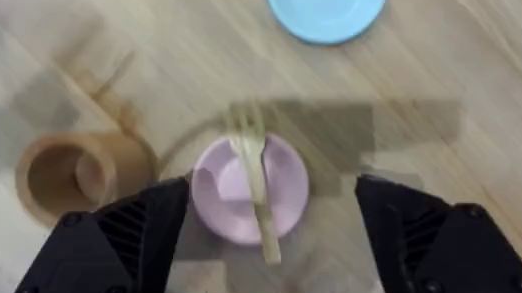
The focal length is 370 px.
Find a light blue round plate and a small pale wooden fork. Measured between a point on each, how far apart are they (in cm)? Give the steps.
Light blue round plate: at (326, 15), depth ≈ 24.4 cm
Small pale wooden fork: at (243, 117), depth ≈ 24.4 cm
Difference across the image ≈ 8.8 cm
Depth difference = 24.4 - 24.4 = 0.0 cm
Straight-line distance = √(difference across the image² + depth difference²) = √(8.8² + 0.0²) = 8.8 cm
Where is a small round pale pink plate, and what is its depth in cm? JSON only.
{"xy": [221, 196], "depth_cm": 25.5}
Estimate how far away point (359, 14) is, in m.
0.240
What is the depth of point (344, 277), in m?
0.265
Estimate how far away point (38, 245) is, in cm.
26.6
